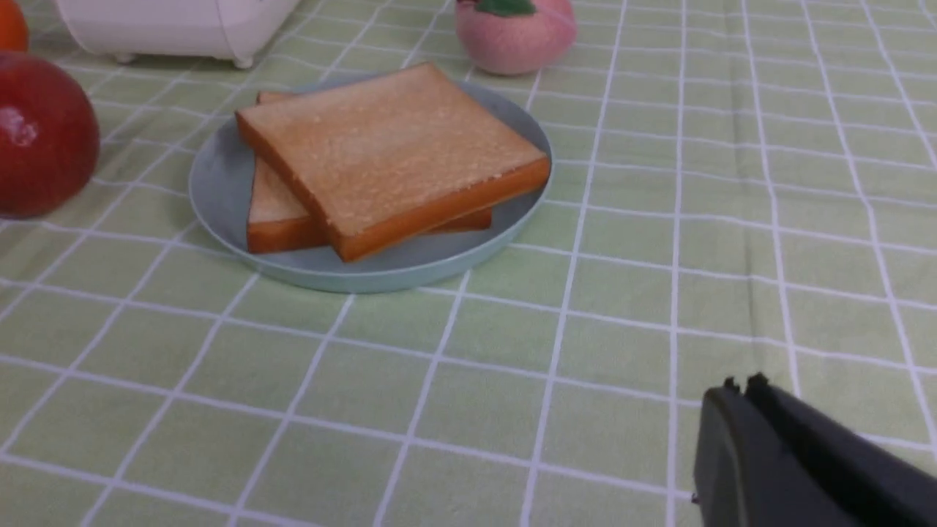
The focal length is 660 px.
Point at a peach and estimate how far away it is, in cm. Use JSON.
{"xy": [515, 34], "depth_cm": 41.5}
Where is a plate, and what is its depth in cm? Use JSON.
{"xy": [434, 257], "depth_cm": 31.7}
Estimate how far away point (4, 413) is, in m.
0.258
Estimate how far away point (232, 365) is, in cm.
27.4
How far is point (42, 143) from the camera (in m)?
0.315
